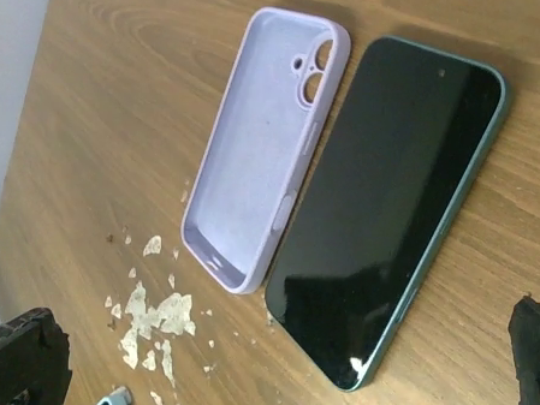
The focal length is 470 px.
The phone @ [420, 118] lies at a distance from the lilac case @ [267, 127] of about 0.097 meters.
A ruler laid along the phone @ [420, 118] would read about 0.145 meters.
